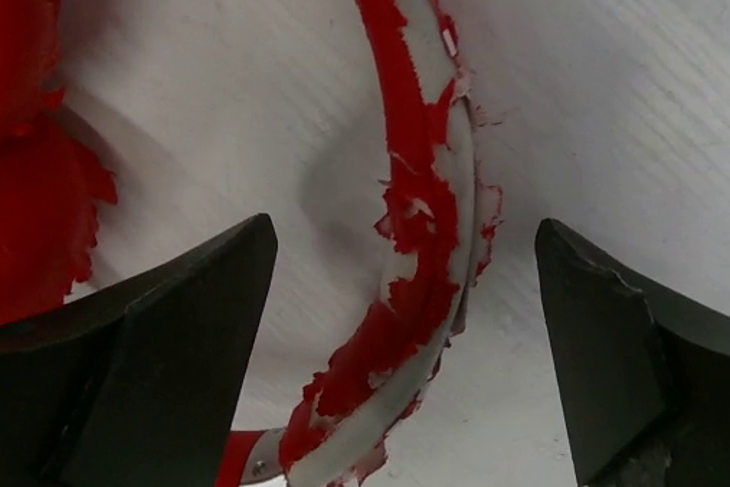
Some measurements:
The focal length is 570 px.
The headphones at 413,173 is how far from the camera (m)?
0.12 metres

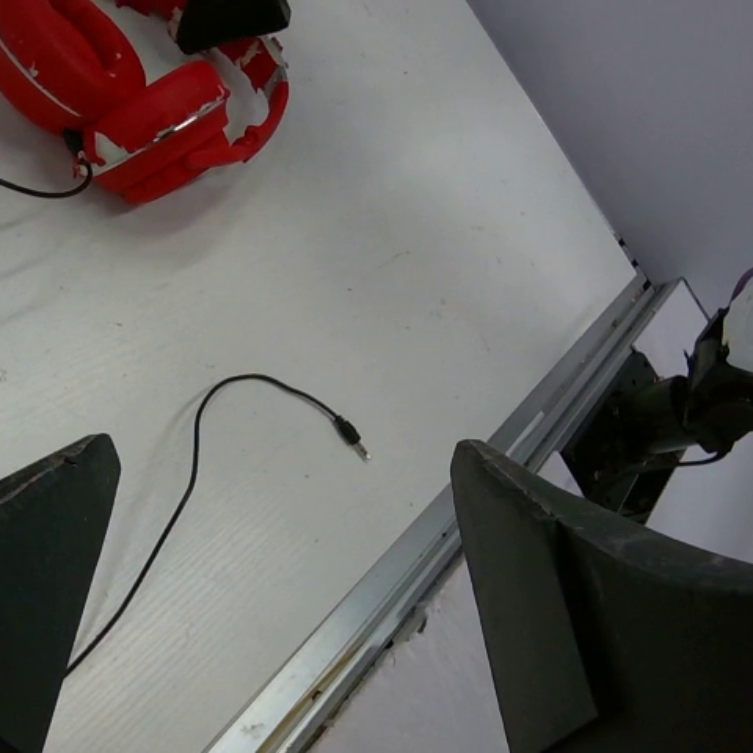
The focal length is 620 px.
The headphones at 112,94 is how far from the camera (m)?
0.29 metres

